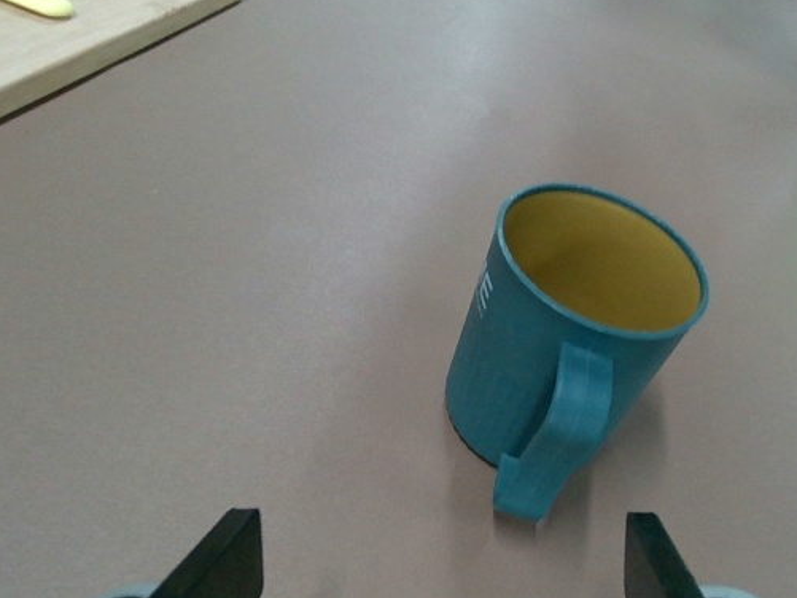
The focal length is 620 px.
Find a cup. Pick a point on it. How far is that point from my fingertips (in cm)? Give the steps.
Where the fingertips would meet: at (446, 522), depth ~ 16.4 cm
Cup: at (592, 290), depth ~ 27.1 cm
Ahead = object depth - fingertip depth = 27.1 - 16.4 = 10.7 cm
Right of the fingertips ~ 5.7 cm
Down from the fingertips ~ -6.2 cm
Straight-line distance = sqrt(ahead**2 + right**2 + down**2) = sqrt(10.7**2 + 5.7**2 + (-6.2)**2) = 13.6 cm
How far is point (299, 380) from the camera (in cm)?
25.8
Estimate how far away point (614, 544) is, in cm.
24.4
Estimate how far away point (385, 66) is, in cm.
49.6
